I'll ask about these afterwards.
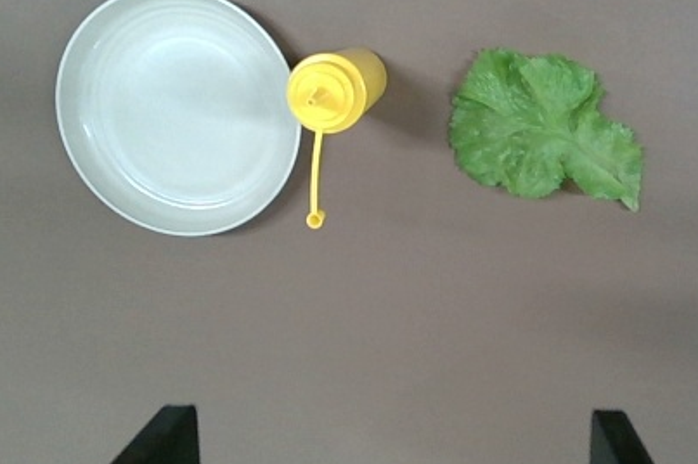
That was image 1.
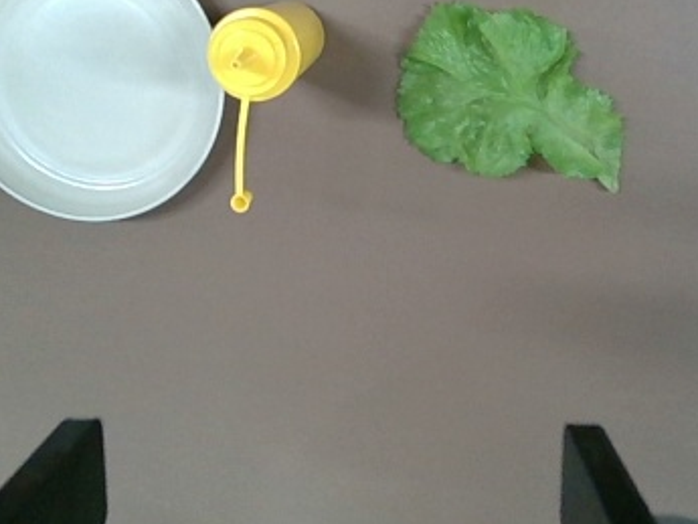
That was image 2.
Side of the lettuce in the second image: right.
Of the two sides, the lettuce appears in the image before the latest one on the right.
